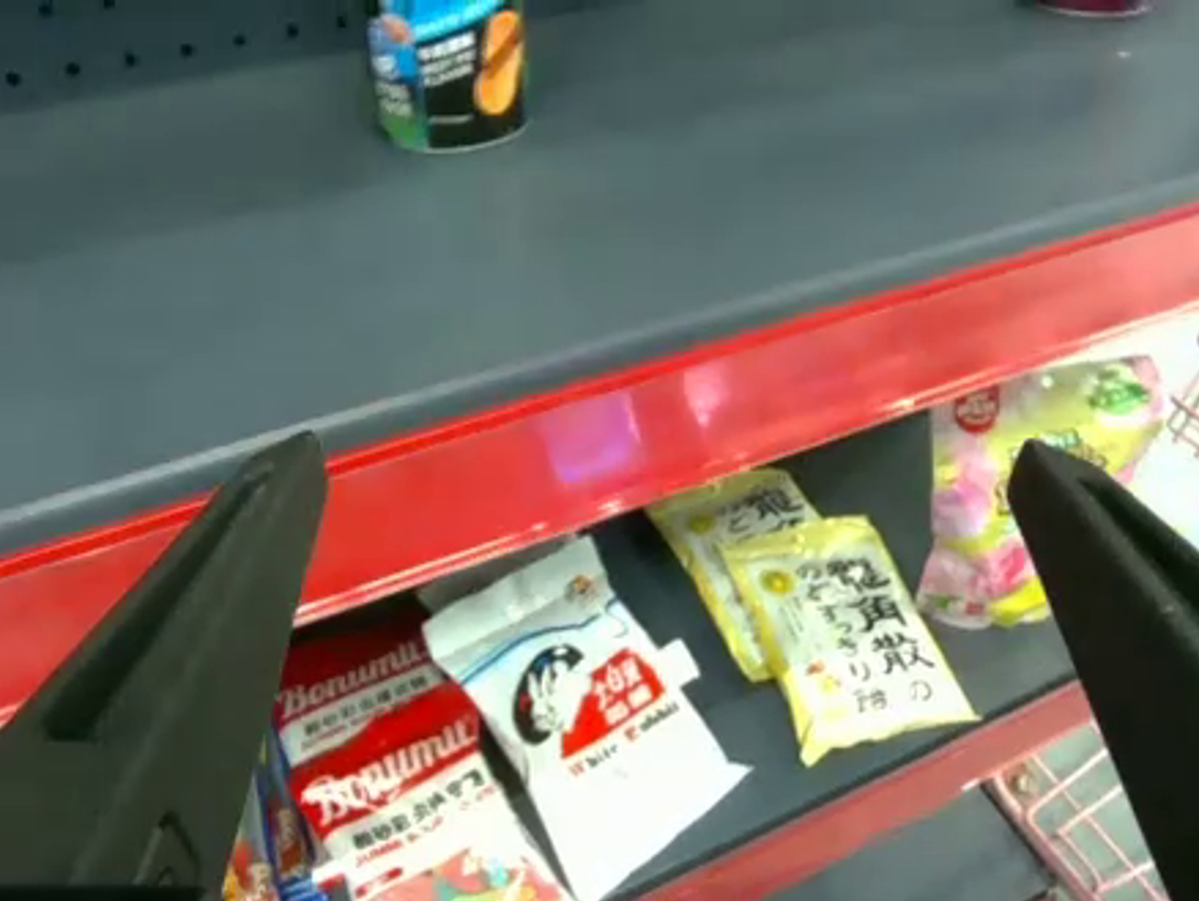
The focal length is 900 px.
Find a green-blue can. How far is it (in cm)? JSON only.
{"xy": [450, 67], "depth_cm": 33.7}
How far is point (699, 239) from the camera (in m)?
0.30
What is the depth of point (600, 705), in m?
0.61
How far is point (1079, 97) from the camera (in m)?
0.38
